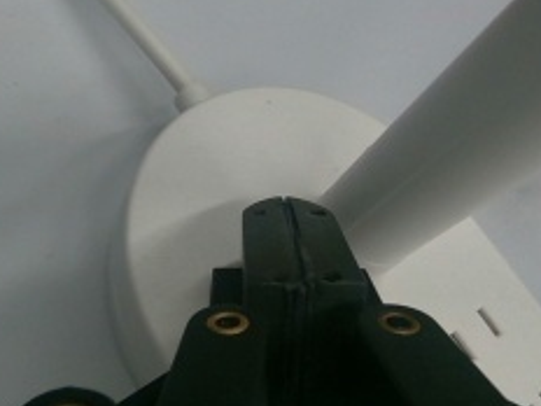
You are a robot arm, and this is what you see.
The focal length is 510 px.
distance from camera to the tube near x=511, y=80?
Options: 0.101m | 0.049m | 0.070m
0.070m
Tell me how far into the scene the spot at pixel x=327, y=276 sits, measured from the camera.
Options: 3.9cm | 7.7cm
7.7cm
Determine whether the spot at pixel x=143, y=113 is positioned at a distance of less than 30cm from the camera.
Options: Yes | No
Yes
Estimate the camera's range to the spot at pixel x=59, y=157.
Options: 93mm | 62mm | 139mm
139mm
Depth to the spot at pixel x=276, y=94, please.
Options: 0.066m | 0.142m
0.142m
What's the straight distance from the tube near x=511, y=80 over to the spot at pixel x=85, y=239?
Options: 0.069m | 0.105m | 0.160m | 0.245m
0.105m
